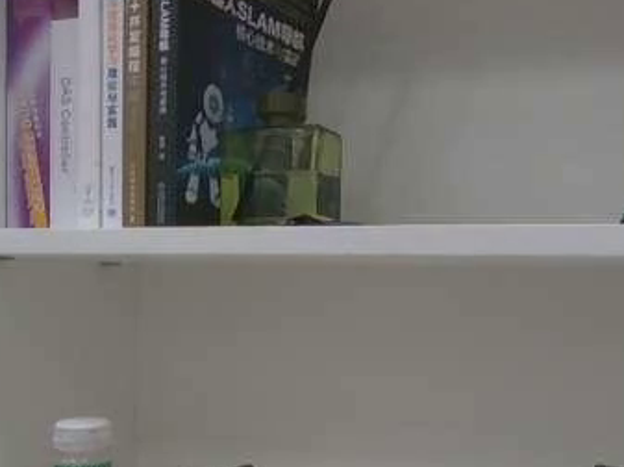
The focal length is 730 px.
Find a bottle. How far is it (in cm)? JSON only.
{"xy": [280, 167], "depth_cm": 57.4}
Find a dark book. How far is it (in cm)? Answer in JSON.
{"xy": [234, 4], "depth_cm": 59.0}
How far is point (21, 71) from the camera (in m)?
0.577
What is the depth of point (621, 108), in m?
0.622
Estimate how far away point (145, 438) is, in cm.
75.7
